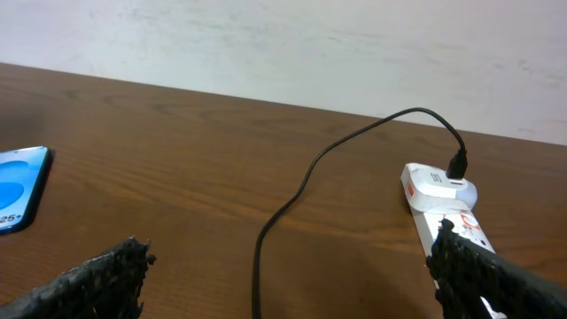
* **lens-to-point (275, 168) distance (millimetres):** 411
* **point (337, 119) z distance from camera (millimetres):** 567
* **point (367, 100) range from camera (millimetres):** 586
* **distance between point (352, 199) and point (275, 168) (millimetres):** 114
* **distance between point (367, 100) and point (444, 190) (millimetres):** 315
